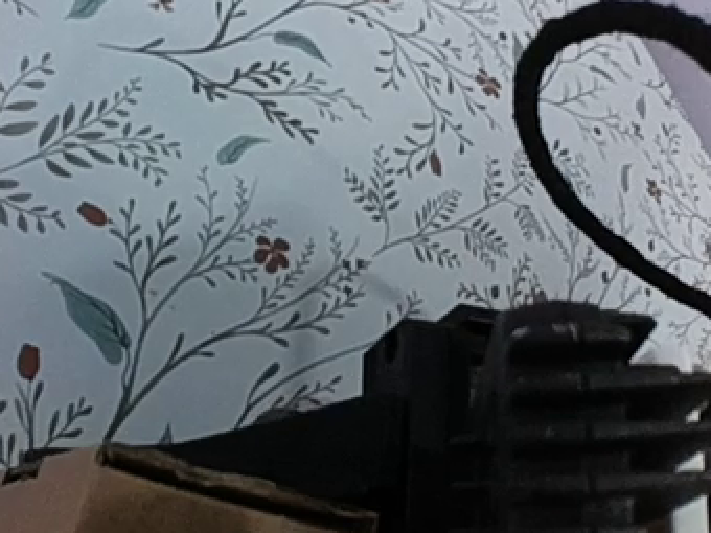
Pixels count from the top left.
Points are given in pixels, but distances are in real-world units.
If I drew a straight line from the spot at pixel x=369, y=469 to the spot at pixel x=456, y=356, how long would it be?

33 mm

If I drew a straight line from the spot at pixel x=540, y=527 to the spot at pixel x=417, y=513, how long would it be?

72 mm

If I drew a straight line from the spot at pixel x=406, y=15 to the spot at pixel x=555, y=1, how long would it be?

177 mm

